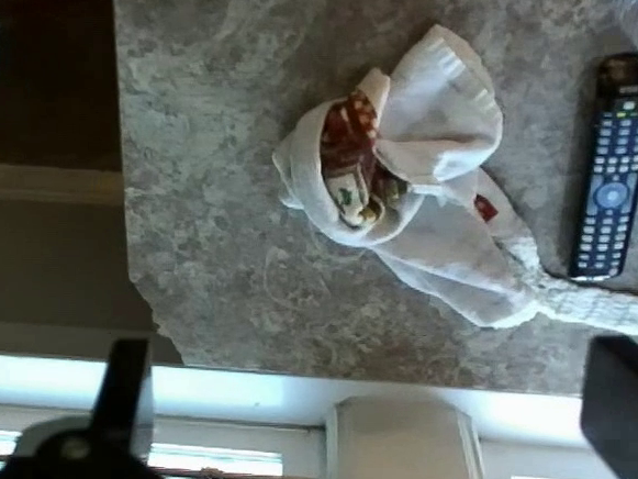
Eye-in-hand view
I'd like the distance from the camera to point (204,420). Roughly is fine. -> 1038 mm
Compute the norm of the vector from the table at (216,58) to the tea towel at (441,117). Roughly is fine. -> 192 mm
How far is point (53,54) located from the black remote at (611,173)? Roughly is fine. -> 871 mm
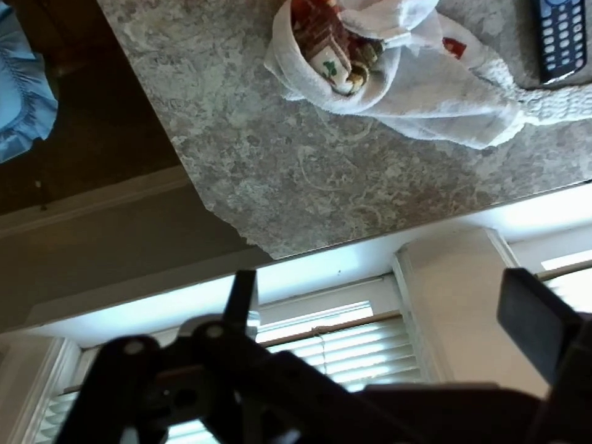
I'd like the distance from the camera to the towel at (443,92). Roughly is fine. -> 467 mm
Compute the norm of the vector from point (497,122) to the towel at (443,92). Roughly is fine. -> 75 mm
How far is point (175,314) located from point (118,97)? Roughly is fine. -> 556 mm
